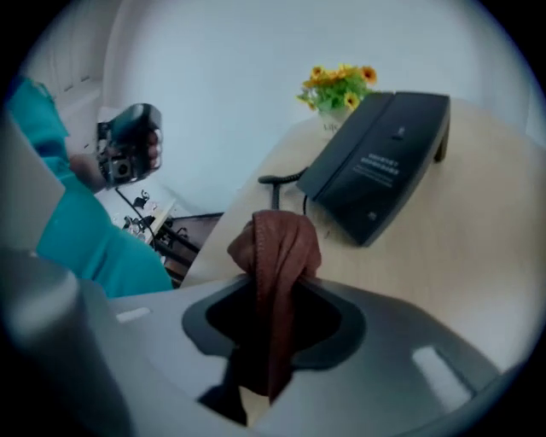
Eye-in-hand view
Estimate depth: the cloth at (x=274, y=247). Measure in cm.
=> 9.4 cm
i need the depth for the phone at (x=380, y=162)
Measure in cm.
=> 9.3 cm
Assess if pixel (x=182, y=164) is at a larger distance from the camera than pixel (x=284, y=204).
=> Yes
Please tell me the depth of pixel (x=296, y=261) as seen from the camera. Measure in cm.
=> 9.2 cm
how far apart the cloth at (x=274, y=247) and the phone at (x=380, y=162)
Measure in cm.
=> 12.0 cm
